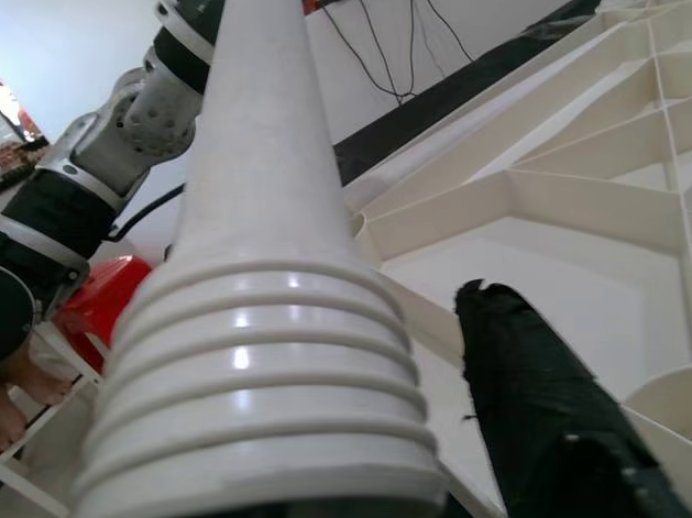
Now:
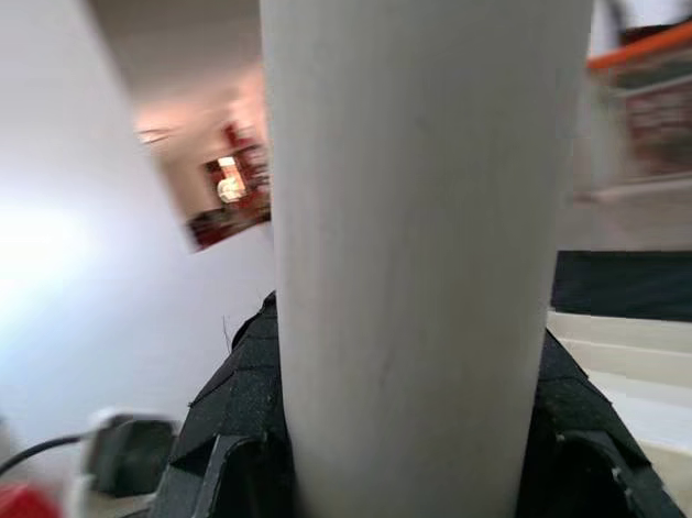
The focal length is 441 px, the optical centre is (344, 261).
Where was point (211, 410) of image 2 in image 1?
on the gripper
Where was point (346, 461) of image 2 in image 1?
out of view
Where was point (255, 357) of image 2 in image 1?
on the gripper
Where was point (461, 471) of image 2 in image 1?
out of view
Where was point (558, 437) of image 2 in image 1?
on the gripper
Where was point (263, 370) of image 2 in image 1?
on the gripper
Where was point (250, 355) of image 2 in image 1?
on the gripper
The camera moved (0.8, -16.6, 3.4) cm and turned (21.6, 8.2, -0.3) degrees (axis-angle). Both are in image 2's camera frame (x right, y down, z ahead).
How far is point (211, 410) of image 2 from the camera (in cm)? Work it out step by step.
Match in image 1: it moves with the camera, so can't triangulate
Estimated depth ≈ 6.1 cm
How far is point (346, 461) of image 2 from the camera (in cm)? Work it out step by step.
Match in image 1: out of view, so can't triangulate
Estimated depth ≈ 5.6 cm
